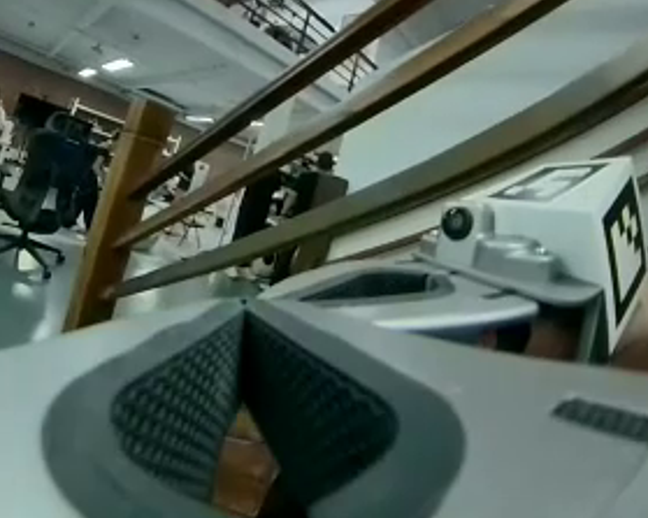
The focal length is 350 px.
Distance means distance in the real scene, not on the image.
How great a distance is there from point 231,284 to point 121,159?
2.680 m

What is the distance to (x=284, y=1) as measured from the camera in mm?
3711

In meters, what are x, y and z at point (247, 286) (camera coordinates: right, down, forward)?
(-0.817, 0.323, 3.892)

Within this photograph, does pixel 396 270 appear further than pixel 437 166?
No

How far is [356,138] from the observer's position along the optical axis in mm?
2372

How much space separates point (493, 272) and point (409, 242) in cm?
194.8

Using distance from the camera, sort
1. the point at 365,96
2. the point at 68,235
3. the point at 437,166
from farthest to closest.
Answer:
the point at 68,235 → the point at 365,96 → the point at 437,166

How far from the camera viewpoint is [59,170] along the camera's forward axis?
6.031ft

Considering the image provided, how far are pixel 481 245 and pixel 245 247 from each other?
27.46 inches

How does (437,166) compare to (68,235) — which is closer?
(437,166)

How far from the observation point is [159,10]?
2.449 m

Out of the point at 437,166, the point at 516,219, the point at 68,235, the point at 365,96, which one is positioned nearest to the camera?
the point at 516,219

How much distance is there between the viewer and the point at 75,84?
14.407 feet

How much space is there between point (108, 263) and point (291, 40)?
4028mm

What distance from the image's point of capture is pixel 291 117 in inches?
167.15

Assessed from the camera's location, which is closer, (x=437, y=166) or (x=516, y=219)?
(x=516, y=219)

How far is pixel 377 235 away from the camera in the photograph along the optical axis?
223.6 centimetres

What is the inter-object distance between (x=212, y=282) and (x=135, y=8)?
2903 millimetres

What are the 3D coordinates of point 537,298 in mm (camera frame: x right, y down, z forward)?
(85, 20, 143)

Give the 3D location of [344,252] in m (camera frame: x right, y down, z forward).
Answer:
(0.136, -0.043, 2.388)

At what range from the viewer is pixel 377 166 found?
7.440ft

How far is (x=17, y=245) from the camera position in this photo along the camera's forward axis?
1.967 m

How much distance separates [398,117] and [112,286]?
1921 mm
